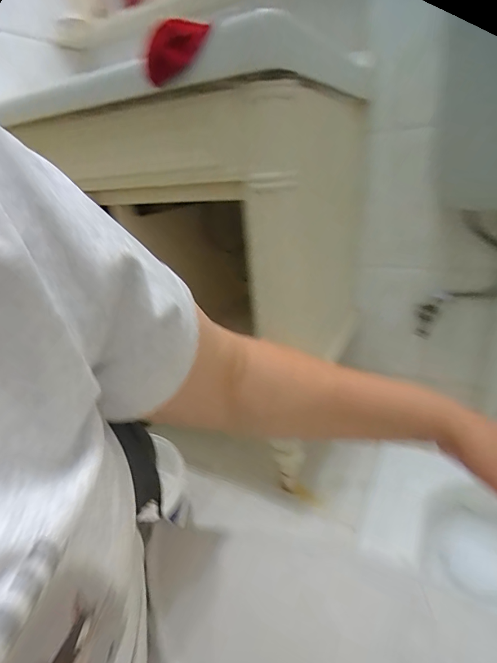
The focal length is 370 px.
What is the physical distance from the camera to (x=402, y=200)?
25.58 inches

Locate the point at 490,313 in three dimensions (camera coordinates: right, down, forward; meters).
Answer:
(0.520, -0.038, 0.798)

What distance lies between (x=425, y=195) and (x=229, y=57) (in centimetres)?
52.0

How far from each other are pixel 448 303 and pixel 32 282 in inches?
32.98

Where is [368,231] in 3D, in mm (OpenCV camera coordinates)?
(248, -206, 766)

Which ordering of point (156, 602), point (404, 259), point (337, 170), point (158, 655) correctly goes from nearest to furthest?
point (158, 655) < point (156, 602) < point (337, 170) < point (404, 259)

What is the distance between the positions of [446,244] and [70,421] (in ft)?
2.560

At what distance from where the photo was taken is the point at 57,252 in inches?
6.06

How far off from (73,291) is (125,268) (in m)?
0.024

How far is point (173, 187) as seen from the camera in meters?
0.572

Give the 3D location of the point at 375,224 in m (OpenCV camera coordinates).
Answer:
(0.252, -0.212, 0.735)

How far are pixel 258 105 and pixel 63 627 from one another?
1.559ft

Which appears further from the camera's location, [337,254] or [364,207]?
[337,254]

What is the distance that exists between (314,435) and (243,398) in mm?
70

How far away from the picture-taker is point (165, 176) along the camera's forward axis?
578 millimetres

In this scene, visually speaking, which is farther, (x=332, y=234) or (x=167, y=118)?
(x=332, y=234)

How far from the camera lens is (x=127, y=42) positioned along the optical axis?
0.854 metres

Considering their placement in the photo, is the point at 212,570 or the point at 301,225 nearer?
the point at 212,570

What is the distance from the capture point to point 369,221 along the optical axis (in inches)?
28.92

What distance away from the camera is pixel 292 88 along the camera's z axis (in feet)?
1.303

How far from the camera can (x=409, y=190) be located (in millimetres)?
615

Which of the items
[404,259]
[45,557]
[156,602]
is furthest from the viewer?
[404,259]

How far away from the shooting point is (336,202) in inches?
28.89
